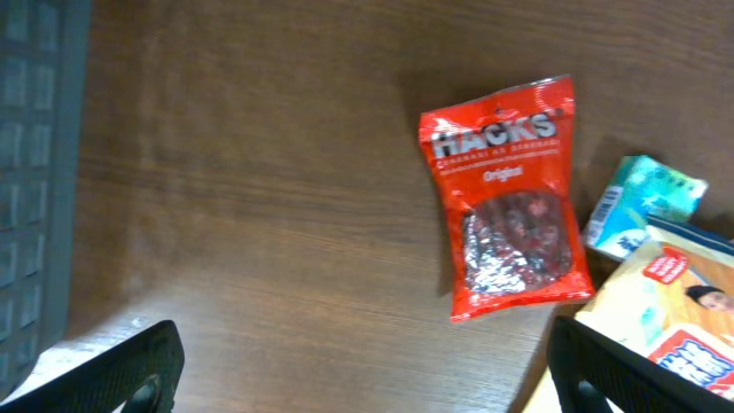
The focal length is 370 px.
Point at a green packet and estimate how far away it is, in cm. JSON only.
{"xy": [650, 189], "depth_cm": 26.8}
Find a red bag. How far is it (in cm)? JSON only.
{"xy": [496, 139], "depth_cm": 26.0}
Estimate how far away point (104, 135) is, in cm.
28.6
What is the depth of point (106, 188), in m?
0.292
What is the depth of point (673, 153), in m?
0.292
